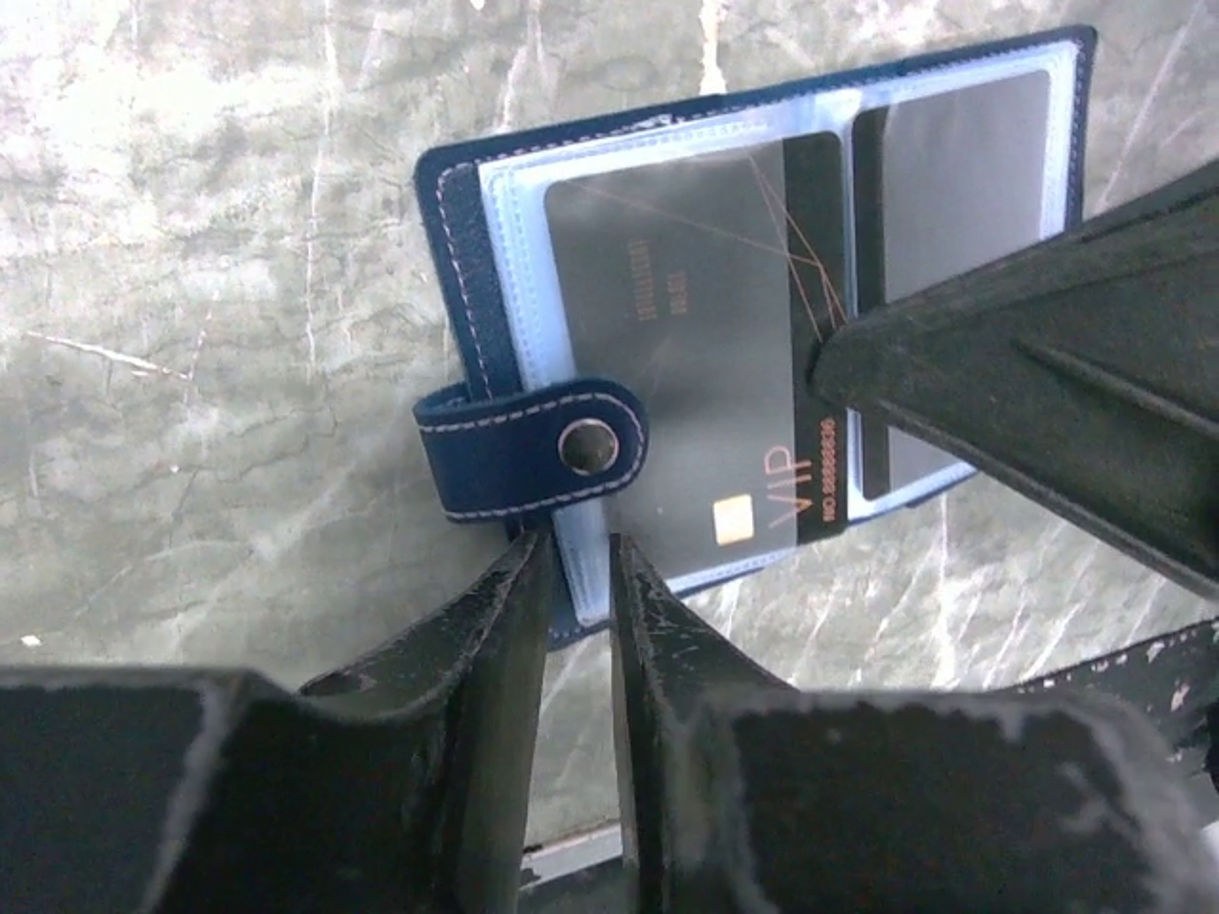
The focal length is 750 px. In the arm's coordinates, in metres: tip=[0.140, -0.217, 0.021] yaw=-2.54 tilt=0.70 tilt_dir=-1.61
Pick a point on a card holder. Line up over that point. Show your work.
Card holder: pixel (458, 248)
Where the gripper would land: (597, 541)
Error right in the picture: about -0.025 m
Error up in the picture: about 0.059 m
Picture right, in the arm's axes = (cos(yaw), sin(yaw)) = (cos(-2.54), sin(-2.54)) = (-0.824, -0.566)
Picture up, in the arm's axes = (-sin(yaw), cos(yaw)) = (0.566, -0.824)
Move = error right * picture right + error up * picture up = -0.025 * (-0.824, -0.566) + 0.059 * (0.566, -0.824) = (0.054, -0.034) m
New position = tip + move = (0.140, -0.217) + (0.054, -0.034) = (0.194, -0.251) m
Length of the move = sqrt(0.054^2 + (-0.034)^2) = 0.064 m
Already lined up (within 0.02 m)? 0.064 >= 0.02, so no
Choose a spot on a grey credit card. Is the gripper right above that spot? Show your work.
Grey credit card: pixel (686, 343)
Where the gripper would land: (597, 541)
Error right in the picture: about 0.015 m
Error up in the picture: about 0.041 m
Picture right, in the arm's axes = (cos(yaw), sin(yaw)) = (cos(-2.54), sin(-2.54)) = (-0.824, -0.566)
Picture up, in the arm's axes = (-sin(yaw), cos(yaw)) = (0.566, -0.824)
Move = error right * picture right + error up * picture up = 0.015 * (-0.824, -0.566) + 0.041 * (0.566, -0.824) = (0.011, -0.042) m
New position = tip + move = (0.140, -0.217) + (0.011, -0.042) = (0.151, -0.259) m
Length of the move = sqrt(0.011^2 + (-0.042)^2) = 0.043 m
Lined up (within 0.02 m)? 0.043 >= 0.02, so no
